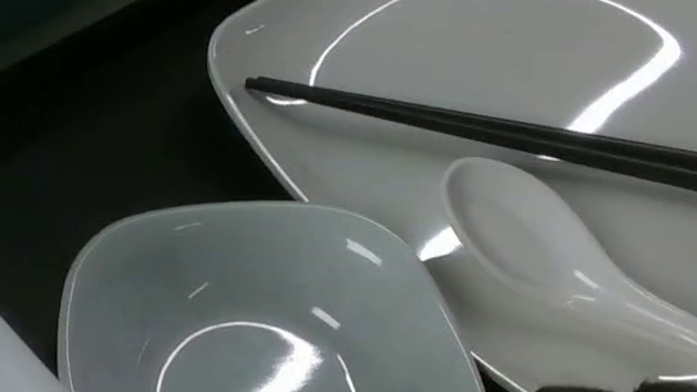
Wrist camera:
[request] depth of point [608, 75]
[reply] Approximately 51.4 centimetres.
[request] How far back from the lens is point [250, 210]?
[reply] Maybe 38.5 centimetres.
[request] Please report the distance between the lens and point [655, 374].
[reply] Approximately 42.3 centimetres.
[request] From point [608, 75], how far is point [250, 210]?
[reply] About 19.9 centimetres apart.
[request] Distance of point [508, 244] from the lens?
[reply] I'd say 43.8 centimetres.
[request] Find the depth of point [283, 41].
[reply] Around 46.6 centimetres.
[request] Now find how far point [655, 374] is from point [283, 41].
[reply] Somewhere around 18.4 centimetres.
